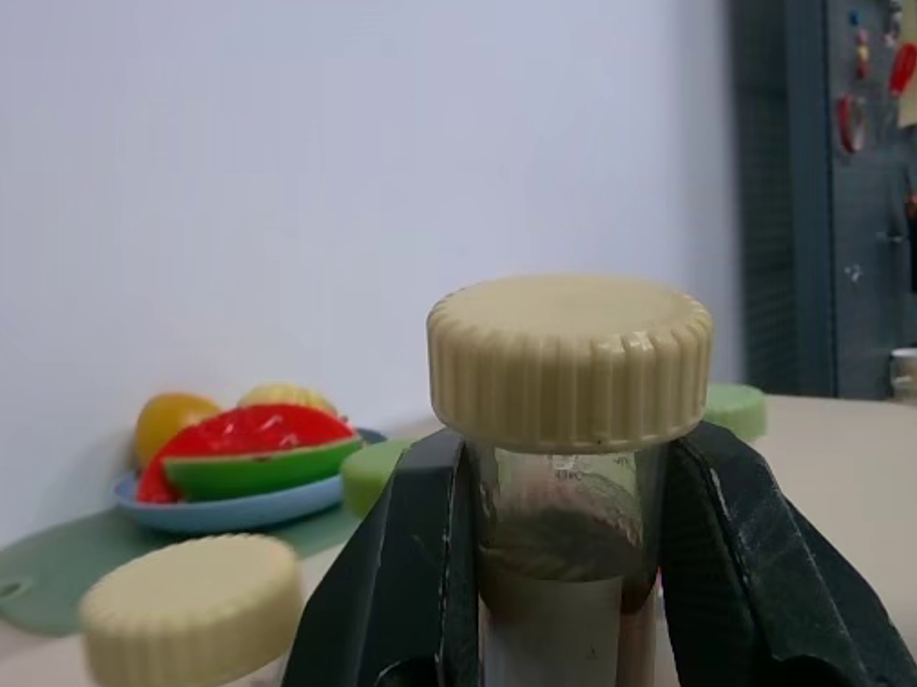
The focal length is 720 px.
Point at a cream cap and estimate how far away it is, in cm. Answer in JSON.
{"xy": [551, 363], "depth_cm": 7.0}
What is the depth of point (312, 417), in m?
0.537
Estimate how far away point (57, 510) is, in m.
0.530
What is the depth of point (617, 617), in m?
0.086
